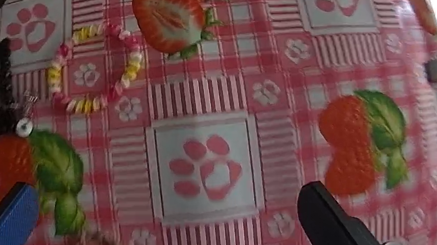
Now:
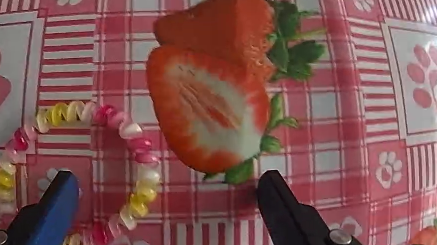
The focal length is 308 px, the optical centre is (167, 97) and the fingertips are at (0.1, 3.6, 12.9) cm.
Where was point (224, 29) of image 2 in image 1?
out of view
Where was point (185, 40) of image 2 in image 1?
out of view
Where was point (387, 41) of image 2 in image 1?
out of view
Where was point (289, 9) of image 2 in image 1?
out of view
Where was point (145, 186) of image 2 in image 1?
[134, 62]
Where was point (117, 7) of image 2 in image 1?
out of view
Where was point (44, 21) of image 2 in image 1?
out of view
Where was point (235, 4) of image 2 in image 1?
out of view
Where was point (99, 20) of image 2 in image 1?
out of view
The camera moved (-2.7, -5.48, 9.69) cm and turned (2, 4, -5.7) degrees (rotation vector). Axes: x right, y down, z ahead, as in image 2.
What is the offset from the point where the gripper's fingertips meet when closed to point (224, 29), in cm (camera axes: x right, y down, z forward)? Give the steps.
Match in image 1: out of view, so can't triangulate
Depth ≈ 13.6 cm
Right of the camera = (x − centre x) × depth / focal length = (224 − 167) × 13.6 / 308 = 2.5 cm
Down from the camera = (y − centre y) × depth / focal length = (29 − 97) × 13.6 / 308 = -3.0 cm
From the fingertips = (right, down, depth) − fingertips = (2.5, -3.0, 13.6) − (0.1, 3.6, 12.9) = (2.4, -6.6, 0.7) cm
Between the fingers? no
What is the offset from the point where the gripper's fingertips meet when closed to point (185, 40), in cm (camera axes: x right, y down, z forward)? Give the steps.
Match in image 1: out of view, so can't triangulate
Depth ≈ 13.5 cm
Right of the camera = (x − centre x) × depth / focal length = (185 − 167) × 13.5 / 308 = 0.8 cm
Down from the camera = (y − centre y) × depth / focal length = (40 − 97) × 13.5 / 308 = -2.5 cm
From the fingertips = (right, down, depth) − fingertips = (0.8, -2.5, 13.5) − (0.1, 3.6, 12.9) = (0.7, -6.1, 0.6) cm
Between the fingers? no
